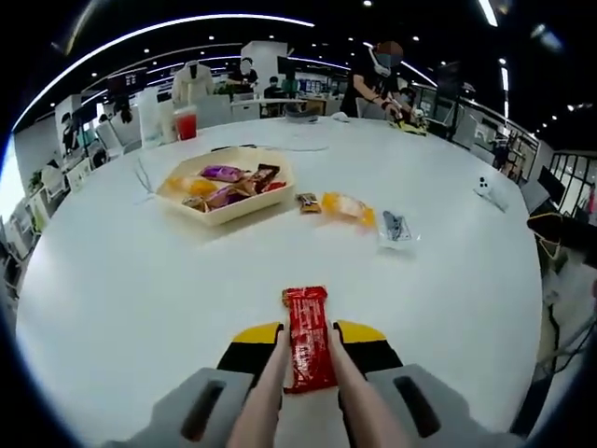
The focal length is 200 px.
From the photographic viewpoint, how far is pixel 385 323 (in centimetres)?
13.9

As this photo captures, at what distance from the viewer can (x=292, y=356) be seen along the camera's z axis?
0.108 metres

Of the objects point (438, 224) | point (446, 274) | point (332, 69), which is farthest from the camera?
point (332, 69)

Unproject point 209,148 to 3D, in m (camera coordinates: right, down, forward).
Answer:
(-0.261, -0.226, 0.461)

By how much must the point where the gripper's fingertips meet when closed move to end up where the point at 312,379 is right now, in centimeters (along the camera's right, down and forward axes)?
(0.7, 4.1, -2.8)

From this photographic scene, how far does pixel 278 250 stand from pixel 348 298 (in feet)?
0.272

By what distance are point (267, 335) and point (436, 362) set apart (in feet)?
0.455

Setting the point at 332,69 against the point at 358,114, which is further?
the point at 332,69

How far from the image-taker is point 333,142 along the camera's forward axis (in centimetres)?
53.4

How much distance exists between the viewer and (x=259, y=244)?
20.1cm

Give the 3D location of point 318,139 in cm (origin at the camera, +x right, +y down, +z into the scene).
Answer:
(4.2, -27.5, 54.4)

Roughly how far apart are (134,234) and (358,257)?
0.288m

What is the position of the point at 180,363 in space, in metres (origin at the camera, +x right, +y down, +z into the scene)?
(-0.092, 0.097, 0.099)

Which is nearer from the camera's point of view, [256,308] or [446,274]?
[256,308]

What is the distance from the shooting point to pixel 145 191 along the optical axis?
0.282 m

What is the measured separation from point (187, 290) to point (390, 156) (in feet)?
1.808

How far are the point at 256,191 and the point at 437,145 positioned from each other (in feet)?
3.636

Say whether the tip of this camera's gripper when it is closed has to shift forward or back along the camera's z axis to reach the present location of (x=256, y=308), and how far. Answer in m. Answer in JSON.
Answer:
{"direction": "forward", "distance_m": 0.021}

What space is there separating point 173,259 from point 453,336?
288mm

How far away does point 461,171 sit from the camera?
0.531m

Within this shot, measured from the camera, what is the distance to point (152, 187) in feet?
0.969

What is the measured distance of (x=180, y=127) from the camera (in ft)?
1.735

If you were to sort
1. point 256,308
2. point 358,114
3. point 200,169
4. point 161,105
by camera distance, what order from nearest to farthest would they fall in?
point 256,308
point 200,169
point 161,105
point 358,114

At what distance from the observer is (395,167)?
41.7 cm

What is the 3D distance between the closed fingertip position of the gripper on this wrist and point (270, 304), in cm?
3.7

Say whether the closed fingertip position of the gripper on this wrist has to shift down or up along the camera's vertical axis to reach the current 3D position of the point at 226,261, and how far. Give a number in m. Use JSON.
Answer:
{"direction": "up", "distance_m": 0.021}

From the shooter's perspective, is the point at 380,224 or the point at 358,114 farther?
the point at 358,114
